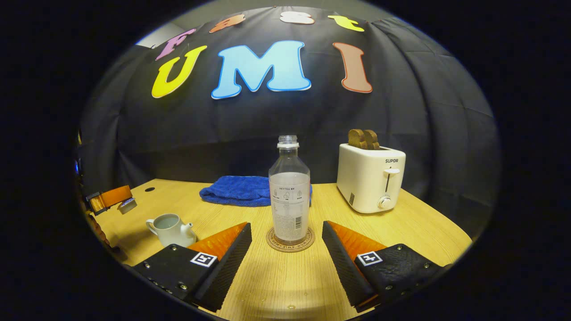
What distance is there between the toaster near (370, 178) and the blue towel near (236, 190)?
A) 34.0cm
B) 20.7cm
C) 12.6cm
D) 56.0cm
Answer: A
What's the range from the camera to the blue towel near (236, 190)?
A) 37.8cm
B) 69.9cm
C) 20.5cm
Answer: A
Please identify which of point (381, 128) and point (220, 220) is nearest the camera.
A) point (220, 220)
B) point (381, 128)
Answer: A
